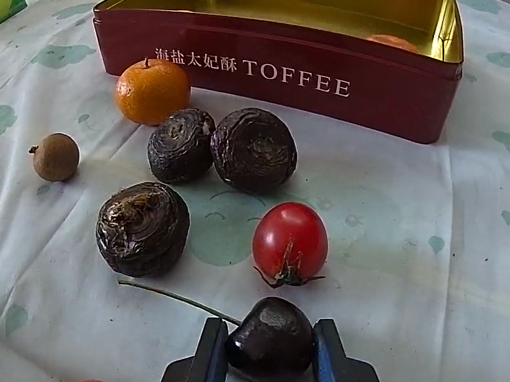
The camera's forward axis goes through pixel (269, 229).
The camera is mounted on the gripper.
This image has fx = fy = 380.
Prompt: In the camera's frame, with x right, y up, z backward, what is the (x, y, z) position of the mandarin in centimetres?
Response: (-6.0, 7.3, -17.7)

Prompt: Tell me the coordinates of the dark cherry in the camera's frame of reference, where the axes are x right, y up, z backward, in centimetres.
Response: (0.1, -3.1, -10.9)

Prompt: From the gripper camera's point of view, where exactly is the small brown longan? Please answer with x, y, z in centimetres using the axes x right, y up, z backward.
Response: (-10.4, 3.8, -16.0)

